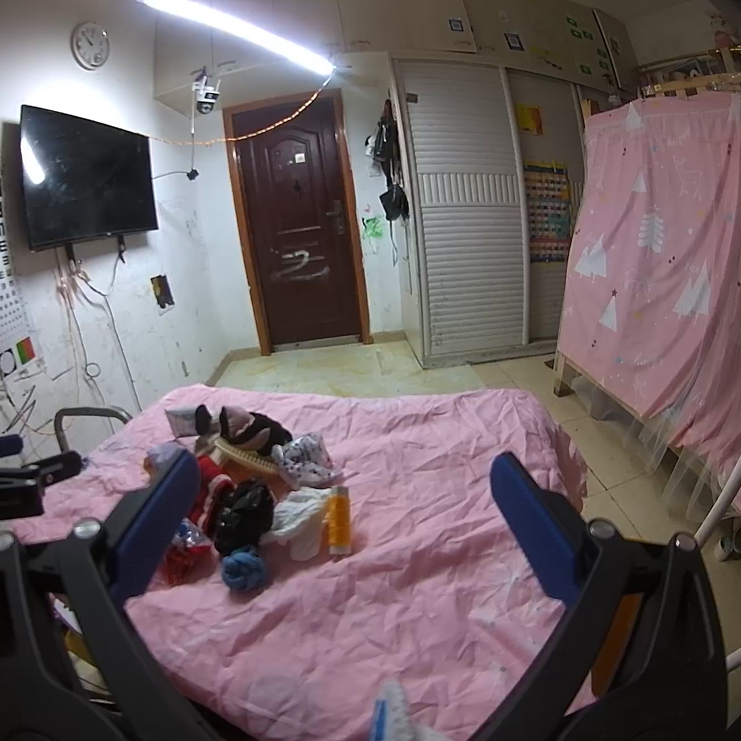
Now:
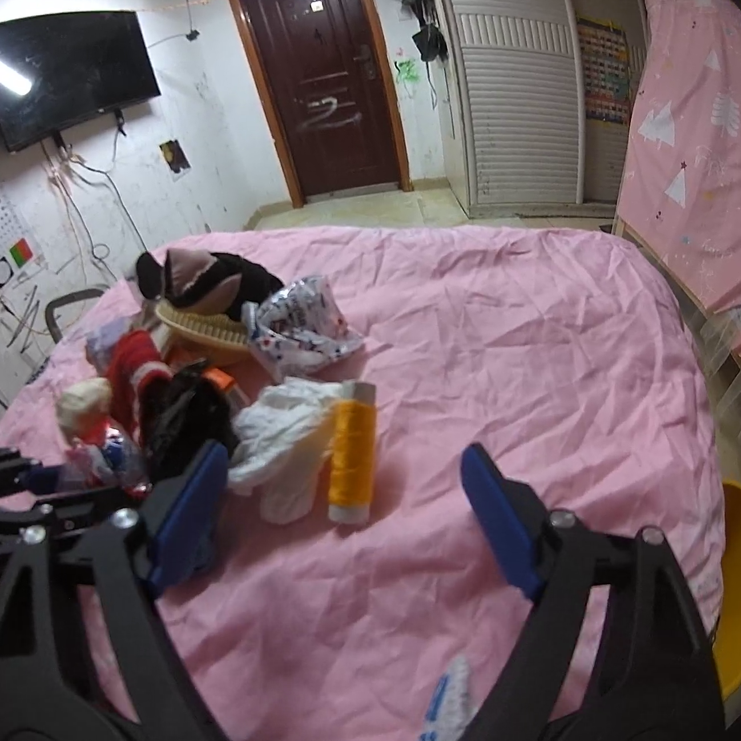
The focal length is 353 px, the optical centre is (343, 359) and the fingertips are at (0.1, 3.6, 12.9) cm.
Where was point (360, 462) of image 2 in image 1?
[344, 524]
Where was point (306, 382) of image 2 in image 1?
[313, 489]
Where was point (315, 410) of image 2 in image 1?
[319, 501]
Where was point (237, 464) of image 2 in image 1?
[278, 528]
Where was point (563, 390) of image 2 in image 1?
[458, 490]
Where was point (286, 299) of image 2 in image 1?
[299, 445]
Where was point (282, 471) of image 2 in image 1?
[303, 530]
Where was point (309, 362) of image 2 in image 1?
[314, 480]
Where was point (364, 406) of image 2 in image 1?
[343, 497]
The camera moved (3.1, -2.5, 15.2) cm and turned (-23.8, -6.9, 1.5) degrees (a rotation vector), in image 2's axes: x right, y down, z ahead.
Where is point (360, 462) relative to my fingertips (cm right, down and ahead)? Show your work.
In image 1: (344, 524)
Lens distortion: too large to triangulate
Estimated depth ≈ 13.3 cm
Right of the camera = (x − centre x) × depth / focal length = (360 − 343) × 13.3 / 353 = 0.6 cm
Down from the camera = (y − centre y) × depth / focal length = (462 − 359) × 13.3 / 353 = 3.9 cm
Offset = (right, down, depth) − fingertips = (0.6, 3.9, 13.3) − (0.1, 3.6, 12.9) = (0.5, 0.3, 0.4) cm
Between the fingers? yes
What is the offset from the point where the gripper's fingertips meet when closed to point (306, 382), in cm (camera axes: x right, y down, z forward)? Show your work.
In image 1: (313, 489)
Lens distortion: small
With the camera's turn undone = (313, 489) rotated by (23.8, 6.9, -1.5) degrees = (358, 337)
Shift in x = 358 − 306 = 52 px
Pixels from centre = 358 − 343 = 15 px
Depth = (focal length × move right − pixels from centre × move ahead) / shift = (353 × 3.1 − 15 × 15.2) / 52 = (1094.3 − 228) / 52 = 866.3 / 52 = 16.7 cm
Right of the camera = (x − centre x) × depth / focal length = (306 − 343) × 16.7 / 353 = -1.8 cm
Down from the camera = (y − centre y) × depth / focal length = (382 − 359) × 16.7 / 353 = 1.1 cm
Offset = (right, down, depth) − fingertips = (-1.8, 1.1, 16.7) − (0.1, 3.6, 12.9) = (-1.9, -2.5, 3.8) cm
Between the fingers? no
